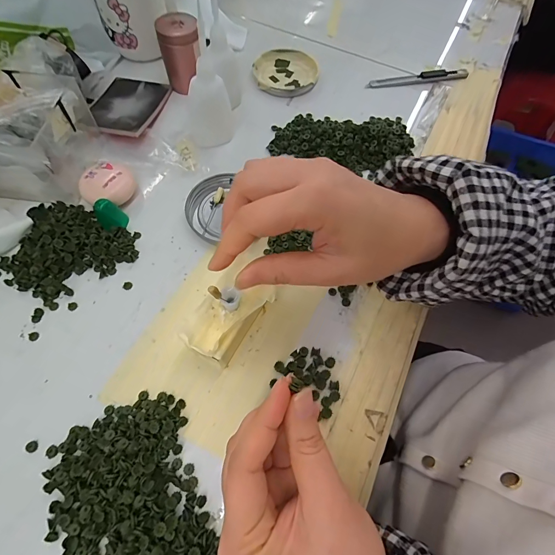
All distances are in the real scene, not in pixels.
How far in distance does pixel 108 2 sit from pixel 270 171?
1.098 ft

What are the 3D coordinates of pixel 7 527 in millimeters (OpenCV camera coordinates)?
(-168, 156, 203)

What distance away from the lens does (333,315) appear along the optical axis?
274 millimetres

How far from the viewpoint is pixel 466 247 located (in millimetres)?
182

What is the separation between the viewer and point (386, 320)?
0.27m

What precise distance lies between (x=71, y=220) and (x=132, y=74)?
23.4 centimetres

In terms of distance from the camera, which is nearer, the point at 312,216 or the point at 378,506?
the point at 312,216

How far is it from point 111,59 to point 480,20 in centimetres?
52.0

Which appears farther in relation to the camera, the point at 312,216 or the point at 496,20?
the point at 496,20

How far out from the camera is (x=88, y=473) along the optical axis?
0.694ft

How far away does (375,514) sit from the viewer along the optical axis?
29.7 centimetres

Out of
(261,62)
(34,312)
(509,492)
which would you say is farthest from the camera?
(261,62)

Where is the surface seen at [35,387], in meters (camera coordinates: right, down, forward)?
(-0.179, 0.081, 0.241)

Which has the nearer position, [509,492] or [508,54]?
[509,492]

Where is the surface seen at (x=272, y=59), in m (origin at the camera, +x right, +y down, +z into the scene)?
(-0.007, -0.277, 0.414)

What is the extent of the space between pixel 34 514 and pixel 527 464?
1.000ft

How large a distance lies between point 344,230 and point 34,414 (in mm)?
251

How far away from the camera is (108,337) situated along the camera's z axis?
0.26m

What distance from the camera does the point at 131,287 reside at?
278 millimetres

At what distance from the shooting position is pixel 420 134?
374mm

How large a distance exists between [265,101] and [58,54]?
210 millimetres

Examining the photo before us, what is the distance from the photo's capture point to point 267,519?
154mm

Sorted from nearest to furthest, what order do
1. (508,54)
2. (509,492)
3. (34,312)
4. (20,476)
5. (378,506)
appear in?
(509,492)
(20,476)
(34,312)
(378,506)
(508,54)
